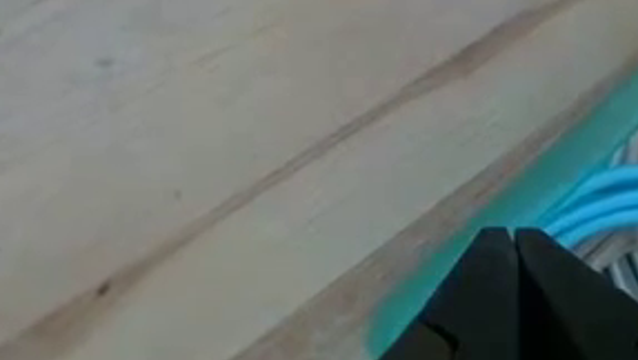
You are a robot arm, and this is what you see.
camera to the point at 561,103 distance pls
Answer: 31.3 centimetres
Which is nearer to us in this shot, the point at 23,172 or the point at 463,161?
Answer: The point at 23,172
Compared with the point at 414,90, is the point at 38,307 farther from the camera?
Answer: No
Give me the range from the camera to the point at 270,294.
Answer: 27.2 centimetres
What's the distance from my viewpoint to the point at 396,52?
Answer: 29.1 centimetres
